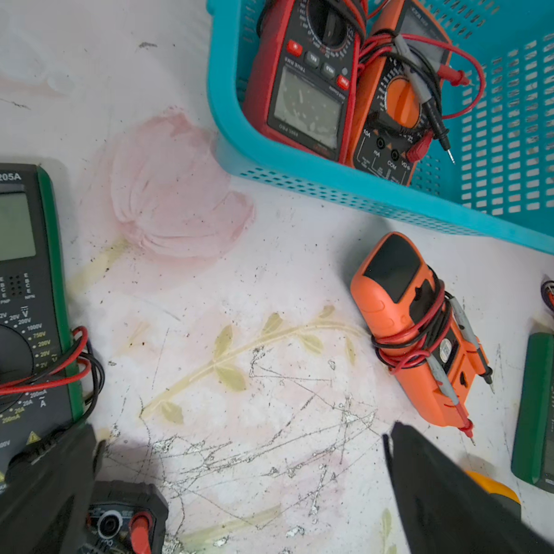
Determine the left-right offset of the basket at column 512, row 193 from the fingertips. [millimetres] right: 269
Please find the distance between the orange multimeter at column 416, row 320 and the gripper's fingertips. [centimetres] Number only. 22.0
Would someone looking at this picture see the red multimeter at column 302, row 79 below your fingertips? No.
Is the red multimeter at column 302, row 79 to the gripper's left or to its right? right
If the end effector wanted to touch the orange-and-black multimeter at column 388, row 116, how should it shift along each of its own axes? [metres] right: 0.122; up: 0.078; forward: 0.224
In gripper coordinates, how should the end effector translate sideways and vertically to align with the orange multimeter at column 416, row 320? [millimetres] right: 145; down: 65
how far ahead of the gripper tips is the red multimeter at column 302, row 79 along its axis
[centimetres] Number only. 19.4
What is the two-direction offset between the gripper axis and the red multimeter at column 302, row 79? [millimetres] right: 42; up: 101
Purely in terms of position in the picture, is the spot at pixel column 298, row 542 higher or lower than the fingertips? Lower.
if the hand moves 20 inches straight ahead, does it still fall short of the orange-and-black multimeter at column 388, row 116 No.
